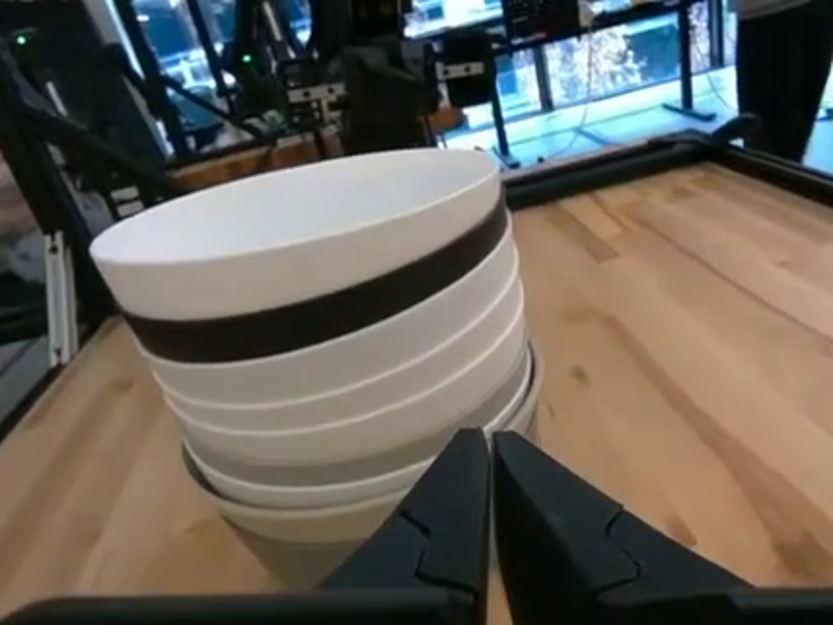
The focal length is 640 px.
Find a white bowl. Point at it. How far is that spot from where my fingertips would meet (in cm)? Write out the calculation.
Where the fingertips would meet: pixel (504, 454), depth ≈ 10.9 cm
White bowl: pixel (388, 191), depth ≈ 28.5 cm
Forward = object depth - fingertip depth = 28.5 - 10.9 = 17.6 cm
Right of the fingertips ≈ -3.5 cm
Down from the fingertips ≈ -8.8 cm
Total distance = √(forward² + right² + down²) = √(17.6² + (-3.5)² + (-8.8)²) = 20.0 cm
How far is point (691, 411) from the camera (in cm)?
34.4
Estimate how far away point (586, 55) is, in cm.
428.9
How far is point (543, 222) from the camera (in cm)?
66.6
